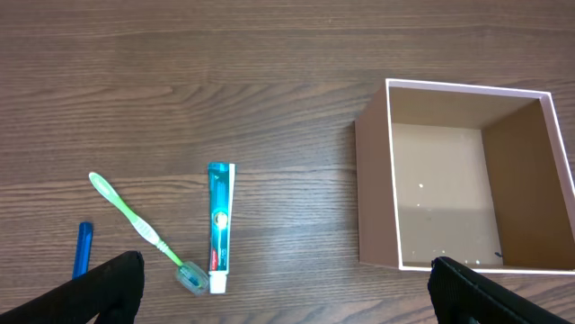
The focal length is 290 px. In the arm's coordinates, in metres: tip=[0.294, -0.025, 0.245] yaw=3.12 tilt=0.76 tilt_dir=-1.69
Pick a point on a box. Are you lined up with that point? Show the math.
Box: pixel (465, 197)
Where the gripper would land if lowered vertically: (264, 257)
Error right in the image: about 0.259 m
Error up in the image: about 0.077 m
Image right, in the arm's axes = (cos(yaw), sin(yaw)) = (cos(3.12), sin(3.12)) = (-1.000, 0.022)
Image up, in the arm's axes = (-sin(yaw), cos(yaw)) = (-0.022, -1.000)
Move = error right * image right + error up * image up = 0.259 * (-1.000, 0.022) + 0.077 * (-0.022, -1.000) = (-0.261, -0.071) m
Goal = tip + move = (0.294, -0.025) + (-0.261, -0.071) = (0.033, -0.096) m
Length of the move = sqrt((-0.261)^2 + (-0.071)^2) = 0.270 m
Lined up (within 0.02 m)? 0.270 >= 0.02, so no
